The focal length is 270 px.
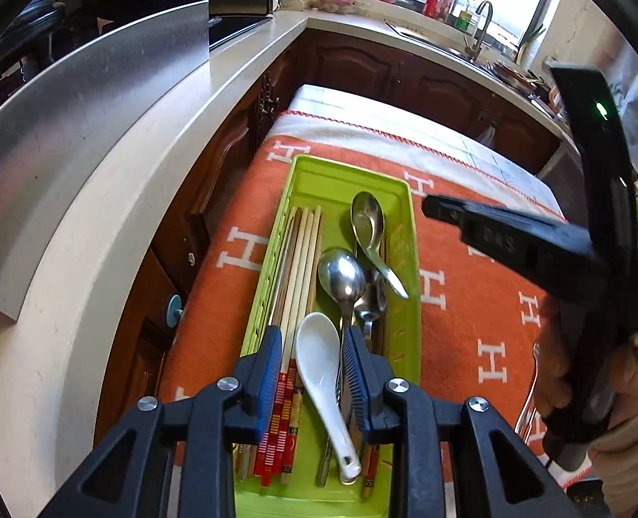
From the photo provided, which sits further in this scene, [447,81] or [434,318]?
[447,81]

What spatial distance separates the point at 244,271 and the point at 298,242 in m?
0.054

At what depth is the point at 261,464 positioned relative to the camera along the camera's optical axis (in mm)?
142

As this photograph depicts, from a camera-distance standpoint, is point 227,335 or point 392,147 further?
point 392,147

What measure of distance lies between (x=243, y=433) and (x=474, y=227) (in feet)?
0.376

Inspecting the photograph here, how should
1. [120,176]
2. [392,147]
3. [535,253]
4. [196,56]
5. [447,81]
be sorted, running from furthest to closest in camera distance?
[447,81], [392,147], [196,56], [120,176], [535,253]

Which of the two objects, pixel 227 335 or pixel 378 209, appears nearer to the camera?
pixel 227 335

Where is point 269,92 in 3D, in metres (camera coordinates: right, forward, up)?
(-0.098, 0.472, 0.345)

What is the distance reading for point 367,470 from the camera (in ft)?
0.497

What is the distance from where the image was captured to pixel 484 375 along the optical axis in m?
0.212

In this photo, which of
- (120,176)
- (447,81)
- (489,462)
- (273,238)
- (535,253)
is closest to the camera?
(489,462)

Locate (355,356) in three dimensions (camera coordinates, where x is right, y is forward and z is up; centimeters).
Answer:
(1.4, 9.6, -3.6)

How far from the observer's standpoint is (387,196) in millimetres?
268

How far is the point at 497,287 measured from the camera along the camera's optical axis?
27.2 centimetres

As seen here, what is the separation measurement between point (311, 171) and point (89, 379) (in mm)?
249

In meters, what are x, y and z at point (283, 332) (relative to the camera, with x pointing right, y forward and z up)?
(-0.026, 0.196, -0.055)

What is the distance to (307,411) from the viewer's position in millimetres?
172

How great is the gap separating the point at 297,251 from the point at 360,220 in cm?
6.8

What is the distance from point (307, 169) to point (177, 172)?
127 millimetres

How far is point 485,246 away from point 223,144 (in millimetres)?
344

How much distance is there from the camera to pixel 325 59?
691 millimetres

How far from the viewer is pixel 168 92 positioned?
19.8 cm

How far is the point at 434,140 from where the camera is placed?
1.384ft
